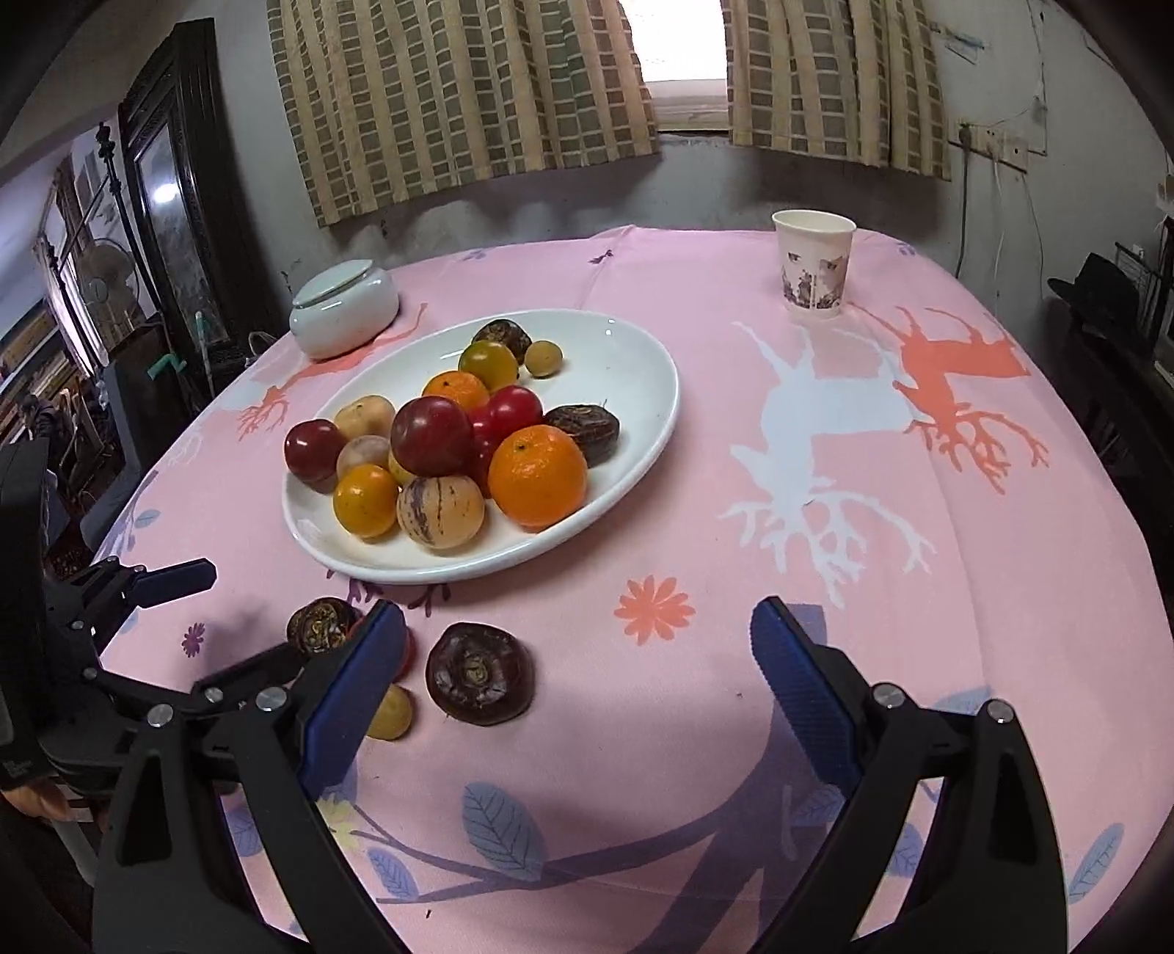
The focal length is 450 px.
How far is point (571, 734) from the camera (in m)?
0.154
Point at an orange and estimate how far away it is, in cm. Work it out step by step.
Position in the image: (536, 468)
Edge pixels: (497, 503), (579, 449)
Apparent size = √((579 − 497)² + (503 − 449)²) = 98 px
Physical size ≈ 4.4 cm
Distance = focal length × physical size / apparent size = 450 × 4.4 / 98 = 20.2 cm
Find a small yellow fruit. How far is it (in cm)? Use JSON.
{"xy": [393, 717], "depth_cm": 15.1}
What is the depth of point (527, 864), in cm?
11.7
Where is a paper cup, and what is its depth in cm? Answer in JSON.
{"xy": [813, 240], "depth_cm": 28.0}
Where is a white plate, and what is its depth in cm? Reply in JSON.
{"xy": [617, 365], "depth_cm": 30.6}
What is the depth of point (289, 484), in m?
0.239
